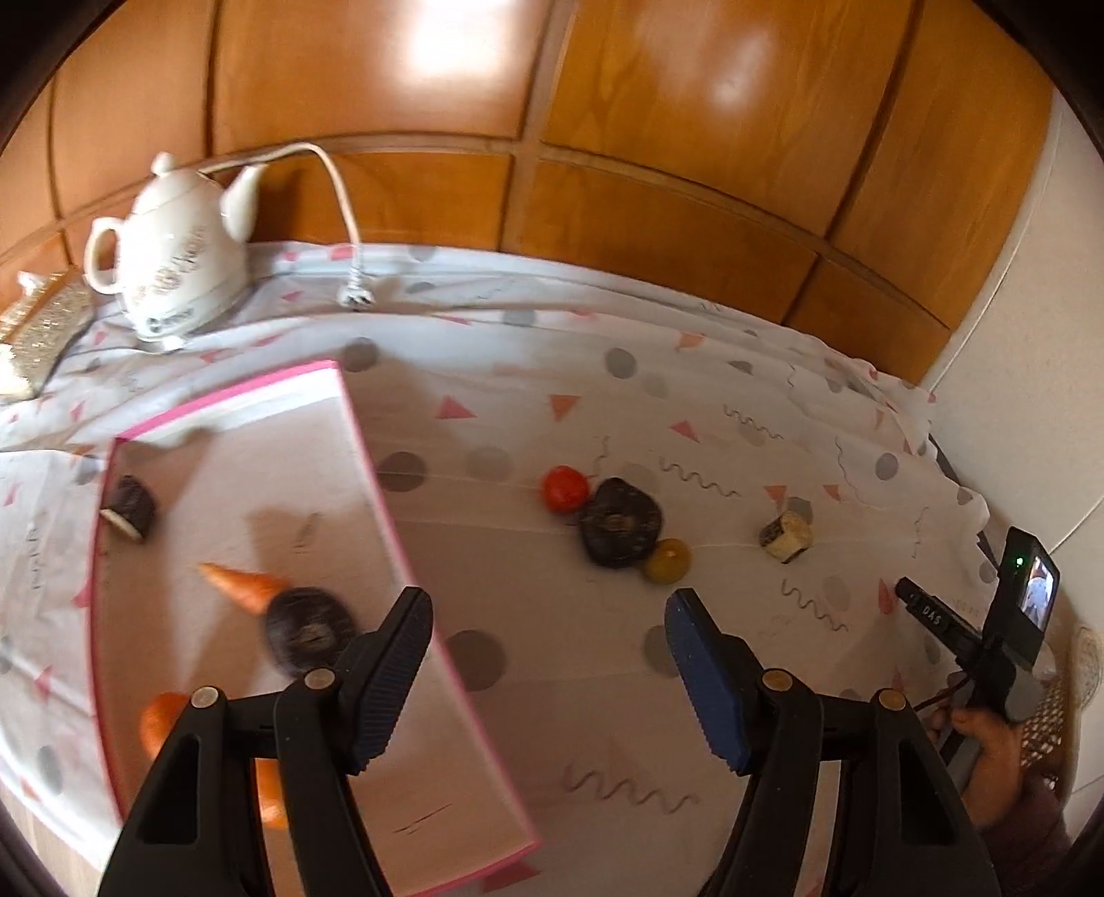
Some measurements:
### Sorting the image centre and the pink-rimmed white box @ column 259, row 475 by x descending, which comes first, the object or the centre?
The centre.

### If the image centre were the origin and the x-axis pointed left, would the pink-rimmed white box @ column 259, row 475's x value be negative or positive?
Positive.

